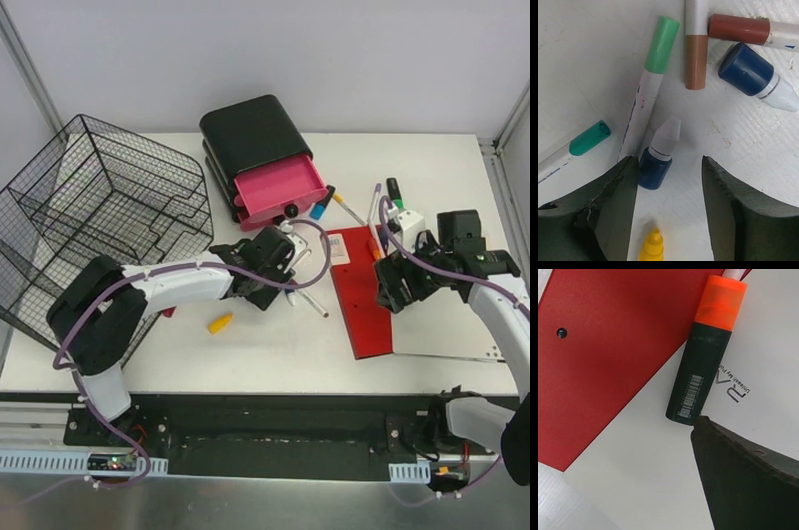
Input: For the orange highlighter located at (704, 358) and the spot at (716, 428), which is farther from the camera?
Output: The orange highlighter located at (704, 358)
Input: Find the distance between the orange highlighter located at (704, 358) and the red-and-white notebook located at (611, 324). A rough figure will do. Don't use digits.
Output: Three inches
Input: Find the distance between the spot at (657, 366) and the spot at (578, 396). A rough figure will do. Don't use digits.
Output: Three inches
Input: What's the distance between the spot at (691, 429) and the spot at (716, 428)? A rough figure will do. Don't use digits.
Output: Five inches
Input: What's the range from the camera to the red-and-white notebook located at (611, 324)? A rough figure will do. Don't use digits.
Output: Nine inches
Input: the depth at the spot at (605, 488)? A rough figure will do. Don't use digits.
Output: Ten inches
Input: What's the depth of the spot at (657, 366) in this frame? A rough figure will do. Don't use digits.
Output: Nine inches
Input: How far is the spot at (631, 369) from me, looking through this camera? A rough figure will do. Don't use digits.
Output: Nine inches
